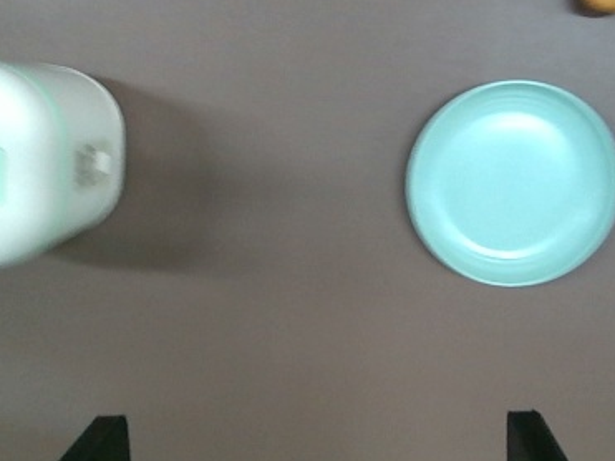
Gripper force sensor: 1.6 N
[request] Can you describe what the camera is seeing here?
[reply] The camera looks down on a plain grey-brown surface with a round, pale turquoise plate on the right and a rounded white appliance-like object partly in view on the left. A small piece of something tan or orange shows in the top right corner. Two dark gripper fingertips poke in along the bottom edge.
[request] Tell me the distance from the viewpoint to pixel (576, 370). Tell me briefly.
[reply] 629mm, roughly.
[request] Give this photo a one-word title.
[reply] Tabletop
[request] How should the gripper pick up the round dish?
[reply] Gently, by its rim
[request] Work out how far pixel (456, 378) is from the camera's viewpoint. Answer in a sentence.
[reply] I'd estimate 651mm.
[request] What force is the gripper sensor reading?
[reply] 1.6 N
